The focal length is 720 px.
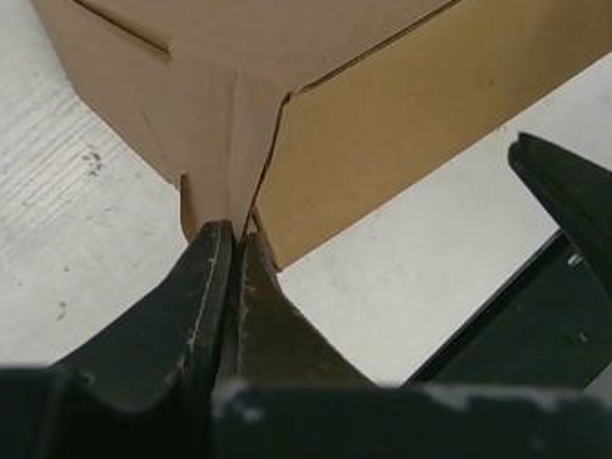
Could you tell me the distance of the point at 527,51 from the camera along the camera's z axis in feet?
0.689

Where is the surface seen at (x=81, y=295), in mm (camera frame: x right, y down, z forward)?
(-116, 34, 366)

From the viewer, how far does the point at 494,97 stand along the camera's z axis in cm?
21.0

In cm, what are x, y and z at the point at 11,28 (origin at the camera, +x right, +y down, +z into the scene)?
(-13.1, -8.9, 30.4)

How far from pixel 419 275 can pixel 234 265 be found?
1.209 feet

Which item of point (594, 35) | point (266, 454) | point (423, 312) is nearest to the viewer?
point (266, 454)

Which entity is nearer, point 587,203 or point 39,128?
point 587,203

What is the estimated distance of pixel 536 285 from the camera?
0.544 metres

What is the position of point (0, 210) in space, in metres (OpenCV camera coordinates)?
(-0.144, -0.009, 0.330)

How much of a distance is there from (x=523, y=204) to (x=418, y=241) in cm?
9.1

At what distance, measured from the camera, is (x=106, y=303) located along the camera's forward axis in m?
0.375

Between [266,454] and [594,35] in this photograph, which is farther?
[594,35]

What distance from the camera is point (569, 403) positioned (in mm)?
34

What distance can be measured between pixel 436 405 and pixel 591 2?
21.2 cm

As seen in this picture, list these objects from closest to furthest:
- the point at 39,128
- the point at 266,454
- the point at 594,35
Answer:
1. the point at 266,454
2. the point at 594,35
3. the point at 39,128

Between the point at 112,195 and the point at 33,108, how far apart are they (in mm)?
59

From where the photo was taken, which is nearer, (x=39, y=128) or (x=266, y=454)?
(x=266, y=454)

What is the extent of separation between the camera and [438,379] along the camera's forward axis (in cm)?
52.3

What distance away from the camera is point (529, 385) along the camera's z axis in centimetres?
57.8

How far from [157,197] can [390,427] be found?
13.62 inches

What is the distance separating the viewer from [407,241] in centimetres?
46.4

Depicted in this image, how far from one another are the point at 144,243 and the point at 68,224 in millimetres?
42

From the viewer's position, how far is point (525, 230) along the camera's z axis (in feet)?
1.698
